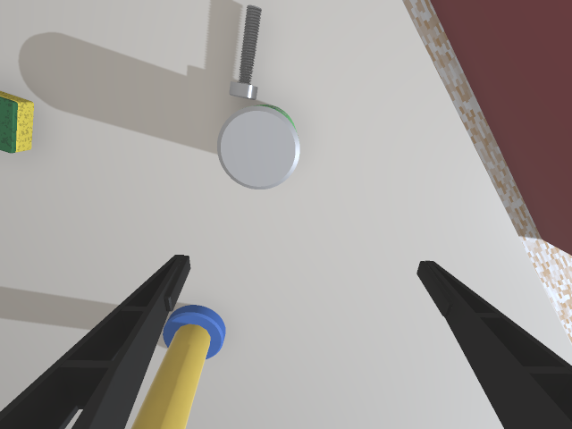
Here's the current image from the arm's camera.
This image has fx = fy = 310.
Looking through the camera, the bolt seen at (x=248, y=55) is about 326mm away.
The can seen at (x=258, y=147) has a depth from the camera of 270mm.
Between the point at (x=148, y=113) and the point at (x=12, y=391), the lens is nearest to the point at (x=148, y=113).
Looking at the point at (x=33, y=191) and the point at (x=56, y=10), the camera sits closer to the point at (x=56, y=10).
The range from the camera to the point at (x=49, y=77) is 352mm.
